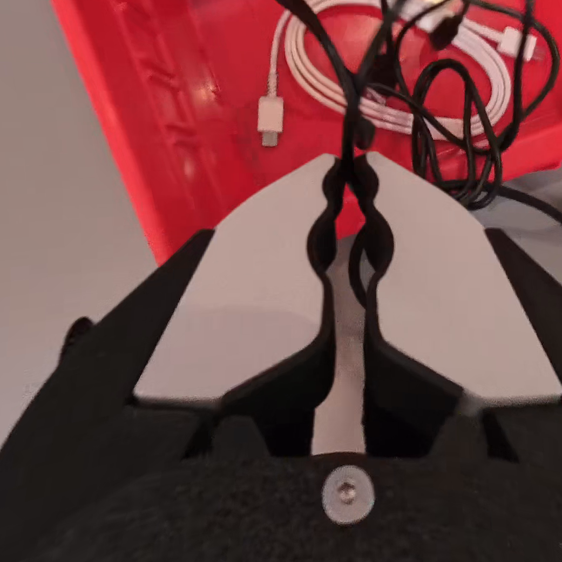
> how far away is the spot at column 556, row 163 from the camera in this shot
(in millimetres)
158 mm
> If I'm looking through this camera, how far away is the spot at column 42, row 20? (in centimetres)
21.8 cm
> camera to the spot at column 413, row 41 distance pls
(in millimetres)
193 mm
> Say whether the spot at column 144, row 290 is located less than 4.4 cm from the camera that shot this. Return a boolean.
False
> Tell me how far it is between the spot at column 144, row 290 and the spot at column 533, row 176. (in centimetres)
20.3 cm
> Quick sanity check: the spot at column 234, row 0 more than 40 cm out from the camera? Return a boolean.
False
